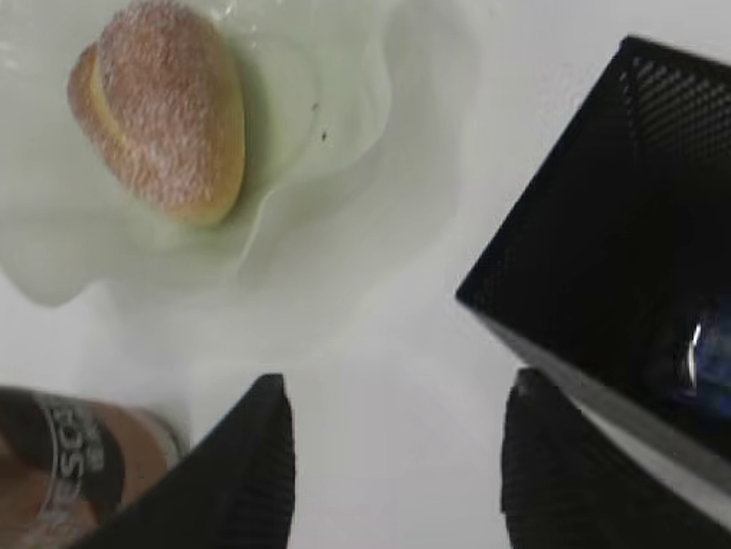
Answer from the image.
breadth of the bread at <160, 105> - 0.068 metres.
estimated depth of the bread at <160, 105> - 0.275 metres.
